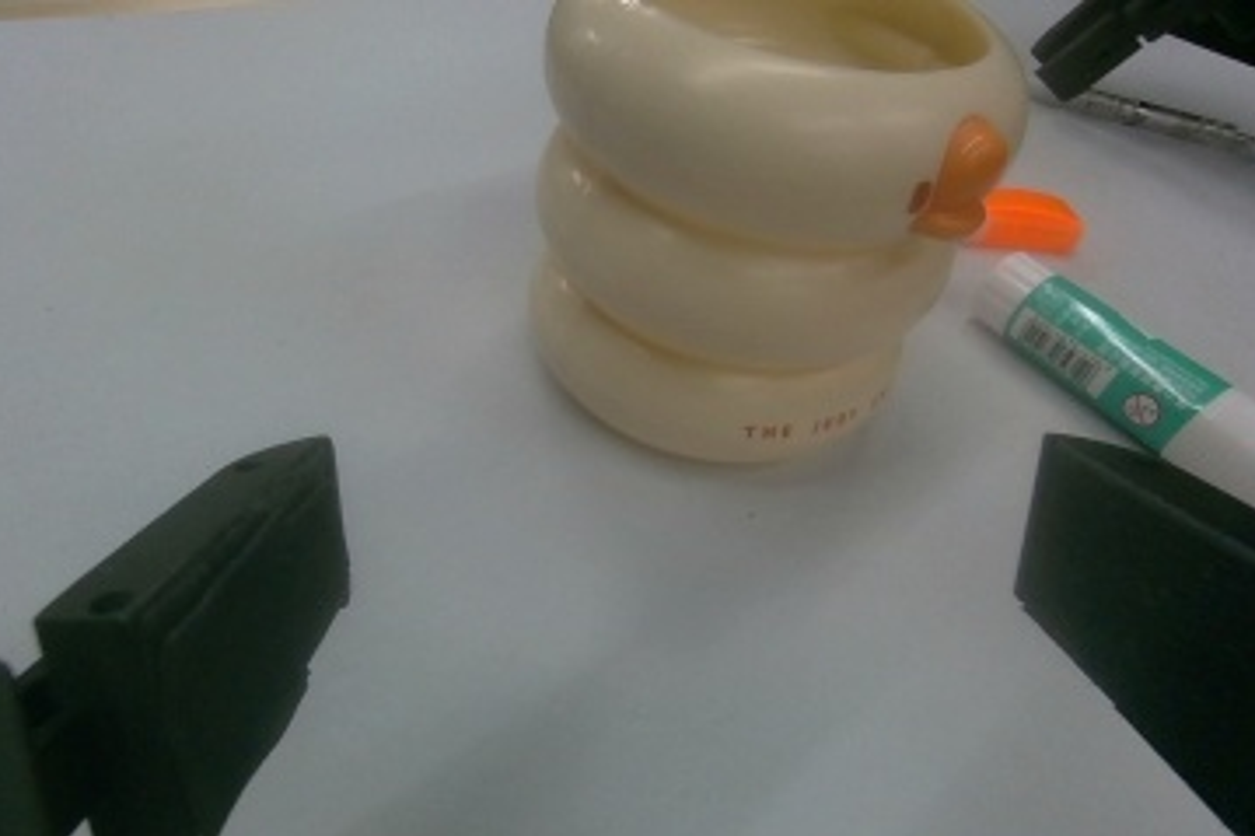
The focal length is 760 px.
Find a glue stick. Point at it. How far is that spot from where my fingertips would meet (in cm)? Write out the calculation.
Where the fingertips would meet: at (673, 470), depth: about 11.4 cm
Glue stick: at (1144, 386), depth: about 21.3 cm
Forward = object depth - fingertip depth = 21.3 - 11.4 = 9.9 cm
Right of the fingertips: about 14.2 cm
Down from the fingertips: about -1.7 cm
Distance = sqrt(forward^2 + right^2 + down^2) = sqrt(9.9^2 + 14.2^2 + (-1.7)^2) = 17.4 cm
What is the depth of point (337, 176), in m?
0.267
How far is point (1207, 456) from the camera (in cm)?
20.3
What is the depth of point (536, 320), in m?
0.200
